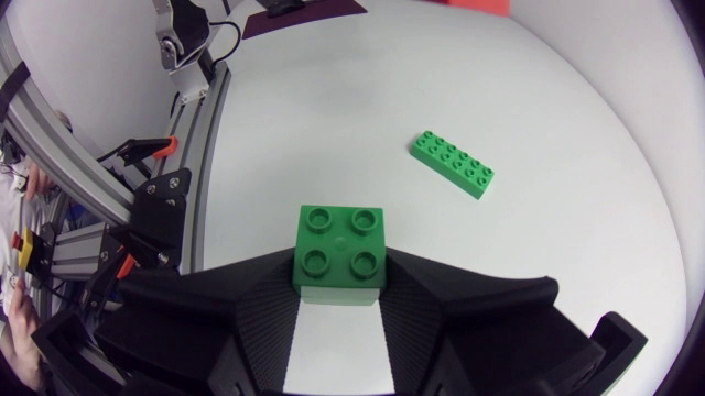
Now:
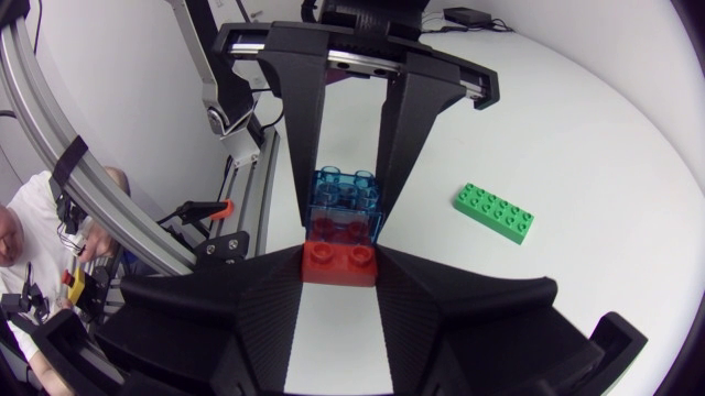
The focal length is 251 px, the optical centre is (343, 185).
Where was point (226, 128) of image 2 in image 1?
[179, 59]
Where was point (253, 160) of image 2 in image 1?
[202, 95]
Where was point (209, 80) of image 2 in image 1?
[165, 9]
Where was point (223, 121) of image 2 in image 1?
[177, 51]
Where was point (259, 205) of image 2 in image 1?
[204, 141]
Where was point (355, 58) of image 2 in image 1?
out of view
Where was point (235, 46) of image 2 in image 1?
out of view
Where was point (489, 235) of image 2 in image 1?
[446, 186]
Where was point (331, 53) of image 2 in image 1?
out of view
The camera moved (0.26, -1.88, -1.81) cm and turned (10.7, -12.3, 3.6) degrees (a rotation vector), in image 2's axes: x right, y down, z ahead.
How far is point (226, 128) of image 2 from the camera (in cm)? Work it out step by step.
Match in image 1: (179, 59)
Lens distortion: too large to triangulate
Estimated depth ≈ 38.3 cm
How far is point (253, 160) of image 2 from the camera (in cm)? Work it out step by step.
Match in image 1: (202, 95)
Lens distortion: too large to triangulate
Estimated depth ≈ 41.8 cm
